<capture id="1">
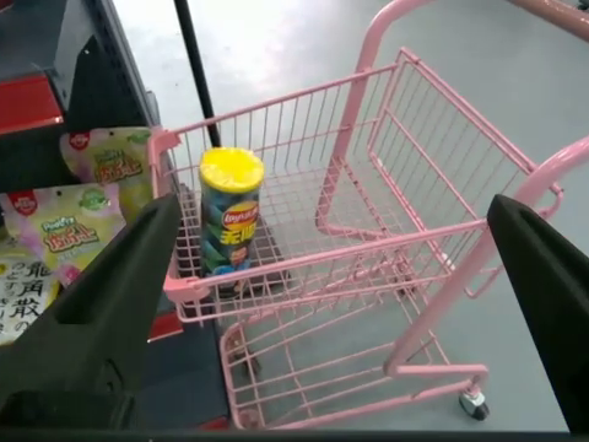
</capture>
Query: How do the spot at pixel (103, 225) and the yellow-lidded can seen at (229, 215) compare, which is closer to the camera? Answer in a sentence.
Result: Out of the spot at pixel (103, 225) and the yellow-lidded can seen at (229, 215), closest to the camera is the yellow-lidded can seen at (229, 215).
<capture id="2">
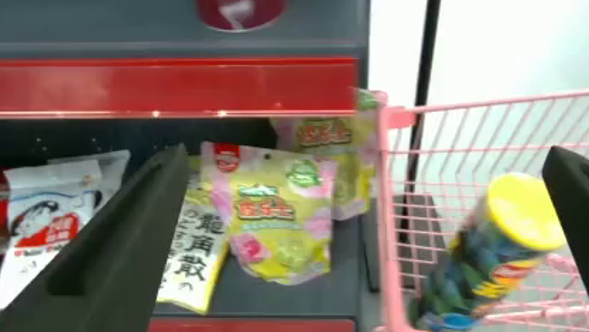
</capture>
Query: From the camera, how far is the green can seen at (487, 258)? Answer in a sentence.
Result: Measured from the camera, the green can seen at (487, 258) is 37.0 centimetres away.
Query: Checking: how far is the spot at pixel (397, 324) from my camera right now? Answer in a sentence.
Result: The spot at pixel (397, 324) is at a depth of 38.6 centimetres.
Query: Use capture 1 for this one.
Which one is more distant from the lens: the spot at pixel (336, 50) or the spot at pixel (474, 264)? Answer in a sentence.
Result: Checking the spot at pixel (336, 50) against the spot at pixel (474, 264), the farther from the camera turns out to be the spot at pixel (336, 50).
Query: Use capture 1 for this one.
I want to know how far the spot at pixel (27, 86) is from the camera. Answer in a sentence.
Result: The spot at pixel (27, 86) lies at roughly 35.8 centimetres from the camera.
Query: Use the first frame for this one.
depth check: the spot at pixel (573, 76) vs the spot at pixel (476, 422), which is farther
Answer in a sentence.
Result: Seen from the camera, of the spot at pixel (573, 76) and the spot at pixel (476, 422) the further one is the spot at pixel (573, 76).
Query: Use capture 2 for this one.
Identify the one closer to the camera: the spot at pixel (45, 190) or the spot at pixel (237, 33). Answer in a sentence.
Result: Of the spot at pixel (237, 33) and the spot at pixel (45, 190), the one nearer the lens is the spot at pixel (237, 33).
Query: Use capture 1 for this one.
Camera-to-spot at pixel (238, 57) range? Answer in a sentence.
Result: The estimated depth of the spot at pixel (238, 57) from the camera is 230.9 centimetres.
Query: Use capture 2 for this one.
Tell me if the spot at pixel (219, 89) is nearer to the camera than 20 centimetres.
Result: no
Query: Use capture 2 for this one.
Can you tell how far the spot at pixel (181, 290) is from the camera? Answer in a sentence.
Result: From the lens, the spot at pixel (181, 290) is about 65.1 centimetres away.
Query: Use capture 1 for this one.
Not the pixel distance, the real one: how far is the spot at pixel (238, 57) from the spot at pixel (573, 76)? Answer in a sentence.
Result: A straight line from the spot at pixel (238, 57) to the spot at pixel (573, 76) would be 180.8 centimetres long.
